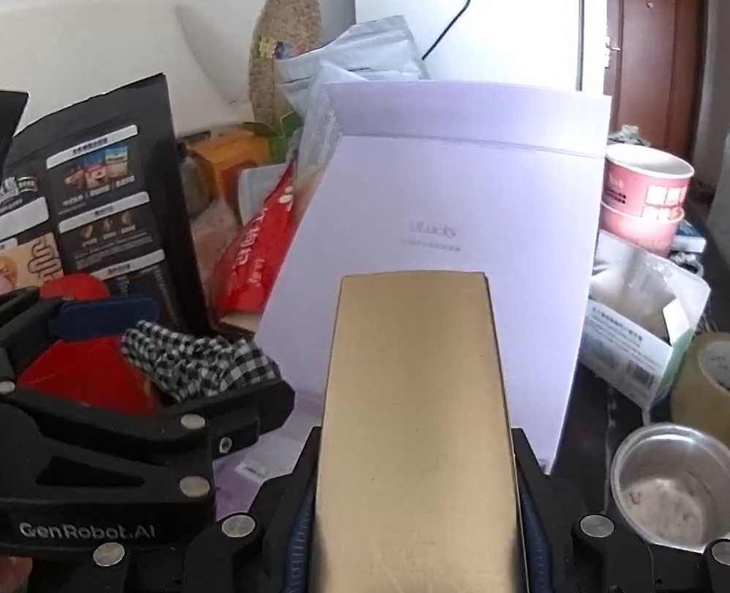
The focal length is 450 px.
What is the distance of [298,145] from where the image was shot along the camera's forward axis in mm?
533

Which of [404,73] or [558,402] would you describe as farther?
[404,73]

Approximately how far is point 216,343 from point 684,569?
17.0cm

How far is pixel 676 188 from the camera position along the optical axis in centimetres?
30.4

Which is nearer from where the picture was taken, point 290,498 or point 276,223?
point 290,498

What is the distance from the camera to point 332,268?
1.087 ft

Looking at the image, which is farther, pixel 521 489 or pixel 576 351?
pixel 576 351

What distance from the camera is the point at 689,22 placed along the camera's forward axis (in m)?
2.32

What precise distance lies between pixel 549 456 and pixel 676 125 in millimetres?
3798

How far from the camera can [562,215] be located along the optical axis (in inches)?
11.29

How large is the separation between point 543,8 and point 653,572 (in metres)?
0.91

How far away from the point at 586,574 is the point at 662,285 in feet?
1.01

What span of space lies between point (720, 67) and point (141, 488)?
3.68 m

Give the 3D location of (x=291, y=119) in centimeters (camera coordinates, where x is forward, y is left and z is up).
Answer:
(55.9, 10.0, 23.2)

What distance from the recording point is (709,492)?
217 millimetres

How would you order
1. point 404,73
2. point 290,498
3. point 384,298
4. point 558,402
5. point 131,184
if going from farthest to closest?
point 404,73, point 131,184, point 558,402, point 384,298, point 290,498

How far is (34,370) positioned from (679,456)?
0.43 m

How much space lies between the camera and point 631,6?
8.247ft

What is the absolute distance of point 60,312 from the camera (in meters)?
0.17

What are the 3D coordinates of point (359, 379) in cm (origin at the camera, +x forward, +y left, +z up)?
(11.2, 0.1, -2.1)

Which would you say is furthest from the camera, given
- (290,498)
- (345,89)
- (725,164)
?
(725,164)

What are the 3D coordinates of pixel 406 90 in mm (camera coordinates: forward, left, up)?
(325, -29, 160)

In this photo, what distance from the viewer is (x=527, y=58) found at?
749 mm
